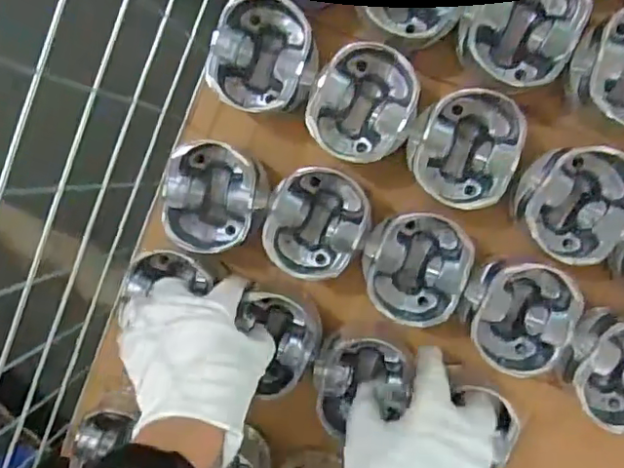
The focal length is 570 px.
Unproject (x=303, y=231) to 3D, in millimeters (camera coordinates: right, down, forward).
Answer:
(-7, -2, 466)

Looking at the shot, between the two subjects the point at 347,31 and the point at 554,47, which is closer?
the point at 554,47

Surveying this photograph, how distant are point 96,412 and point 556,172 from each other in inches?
16.07

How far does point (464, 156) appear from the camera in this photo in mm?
455

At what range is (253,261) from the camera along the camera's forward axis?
491 mm

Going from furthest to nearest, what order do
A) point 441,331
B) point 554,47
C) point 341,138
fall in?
point 441,331 → point 341,138 → point 554,47

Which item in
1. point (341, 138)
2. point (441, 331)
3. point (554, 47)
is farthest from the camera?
point (441, 331)

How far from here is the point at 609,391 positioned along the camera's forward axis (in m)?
0.465

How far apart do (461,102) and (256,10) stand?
0.172m

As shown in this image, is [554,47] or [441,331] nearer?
[554,47]

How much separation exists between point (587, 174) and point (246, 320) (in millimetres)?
288

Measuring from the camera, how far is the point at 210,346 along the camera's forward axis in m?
0.390

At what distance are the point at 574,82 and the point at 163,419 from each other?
14.77 inches

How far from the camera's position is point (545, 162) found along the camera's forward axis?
438mm

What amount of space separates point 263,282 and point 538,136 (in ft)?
0.820

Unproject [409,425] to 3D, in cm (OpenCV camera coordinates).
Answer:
(6.4, 12.5, 37.6)

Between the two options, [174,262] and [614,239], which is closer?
[614,239]

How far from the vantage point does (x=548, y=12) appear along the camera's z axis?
1.385 ft

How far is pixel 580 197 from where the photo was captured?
0.451 metres

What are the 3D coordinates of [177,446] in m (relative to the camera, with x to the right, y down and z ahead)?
(-0.084, 0.132, 0.355)

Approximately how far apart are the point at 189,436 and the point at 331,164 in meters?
0.230

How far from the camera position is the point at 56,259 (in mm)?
683

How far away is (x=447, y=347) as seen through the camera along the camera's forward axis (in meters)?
0.502
